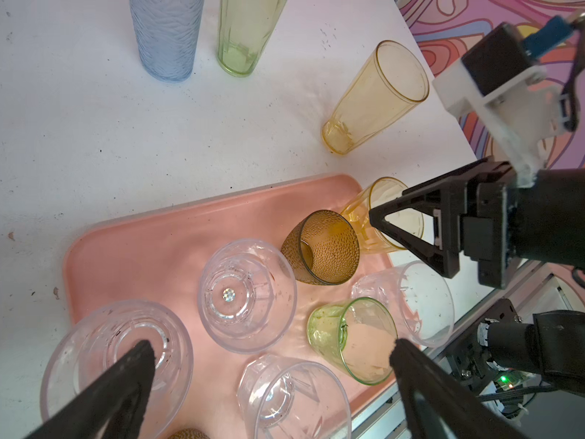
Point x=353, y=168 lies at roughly 42.2 centimeters from the camera.
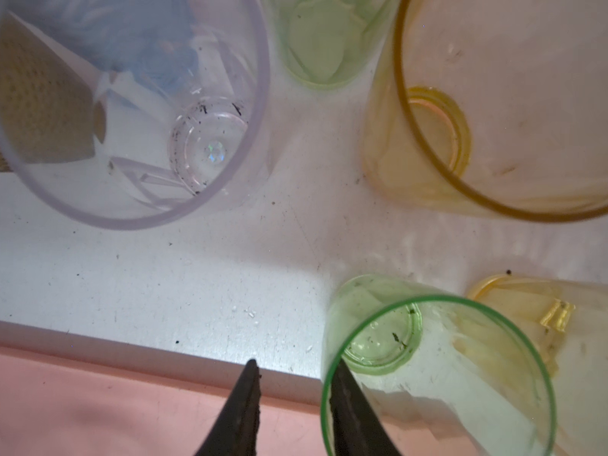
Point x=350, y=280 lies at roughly 16.1 centimeters from the camera.
